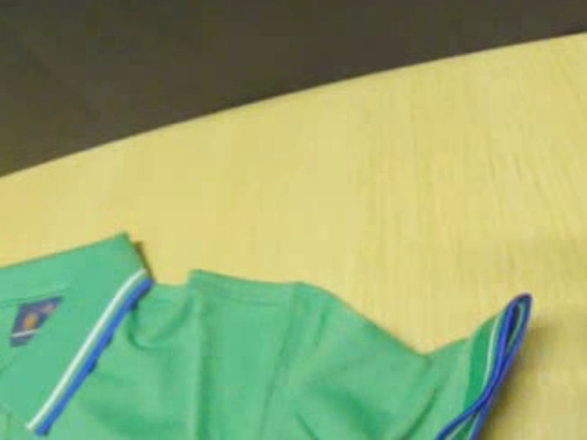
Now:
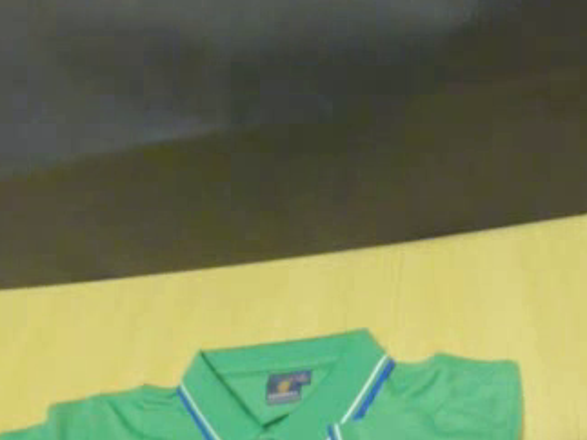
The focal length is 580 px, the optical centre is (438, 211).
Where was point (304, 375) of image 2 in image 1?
[51, 304]
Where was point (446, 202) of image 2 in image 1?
[250, 47]
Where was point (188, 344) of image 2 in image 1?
out of view
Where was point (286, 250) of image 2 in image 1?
[80, 139]
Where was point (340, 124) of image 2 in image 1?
out of view
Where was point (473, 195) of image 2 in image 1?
[285, 31]
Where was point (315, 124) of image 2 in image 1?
out of view
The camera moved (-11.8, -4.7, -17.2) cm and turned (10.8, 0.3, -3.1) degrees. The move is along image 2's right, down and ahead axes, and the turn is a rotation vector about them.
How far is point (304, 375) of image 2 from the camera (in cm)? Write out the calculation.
Match in image 1: (51, 304)
Lens distortion: too large to triangulate
Depth ≈ 42.8 cm
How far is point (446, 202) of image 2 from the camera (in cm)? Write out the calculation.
Match in image 1: (250, 47)
Lens distortion: too large to triangulate
Depth ≈ 51.5 cm
